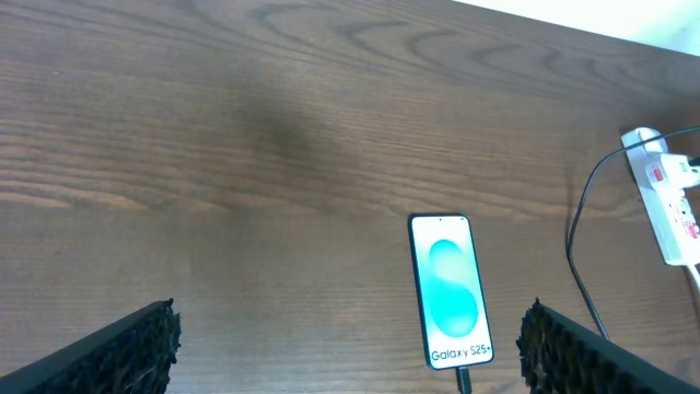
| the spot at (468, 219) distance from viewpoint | 421 millimeters |
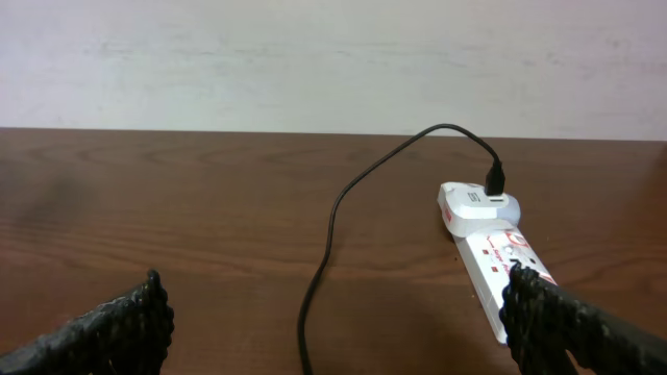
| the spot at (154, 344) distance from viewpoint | 83 millimeters |
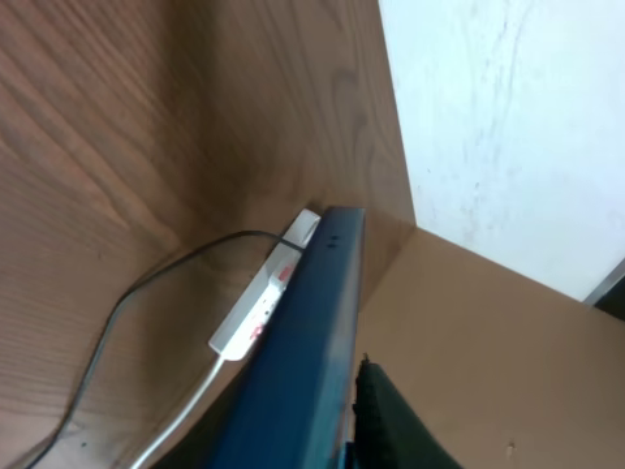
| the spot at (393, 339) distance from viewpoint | 856 millimeters |
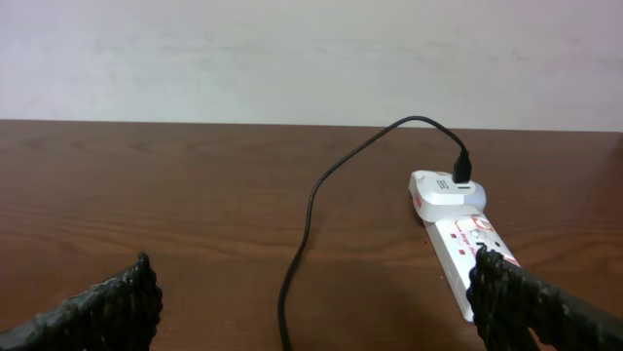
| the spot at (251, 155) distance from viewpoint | 513 millimeters |
